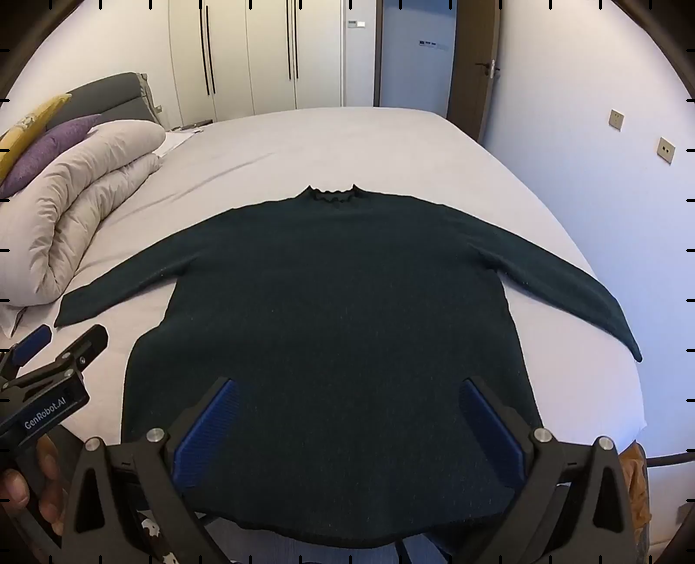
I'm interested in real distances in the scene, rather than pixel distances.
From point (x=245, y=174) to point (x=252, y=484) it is 28in.
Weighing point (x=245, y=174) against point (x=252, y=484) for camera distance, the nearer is point (x=252, y=484).
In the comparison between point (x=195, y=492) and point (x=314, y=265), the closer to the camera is point (x=195, y=492).
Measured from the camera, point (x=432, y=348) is 10in away.
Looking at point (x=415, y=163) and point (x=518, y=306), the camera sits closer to point (x=518, y=306).
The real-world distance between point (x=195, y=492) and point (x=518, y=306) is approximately 17in.
